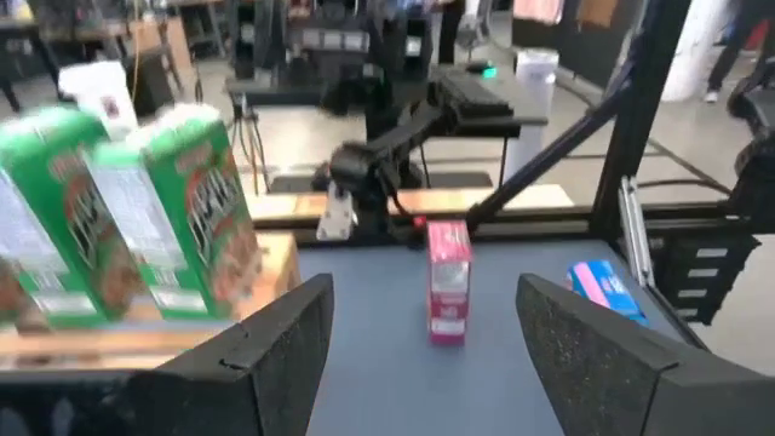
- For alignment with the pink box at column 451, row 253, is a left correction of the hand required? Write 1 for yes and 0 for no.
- 0
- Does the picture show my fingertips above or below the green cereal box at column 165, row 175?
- below
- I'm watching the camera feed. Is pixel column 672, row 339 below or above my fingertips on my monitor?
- below
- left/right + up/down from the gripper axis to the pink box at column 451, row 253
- right: 48 mm, down: 106 mm
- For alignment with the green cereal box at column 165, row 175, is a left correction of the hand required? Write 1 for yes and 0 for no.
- 1
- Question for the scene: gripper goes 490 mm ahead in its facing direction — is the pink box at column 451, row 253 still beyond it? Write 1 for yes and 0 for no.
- 0
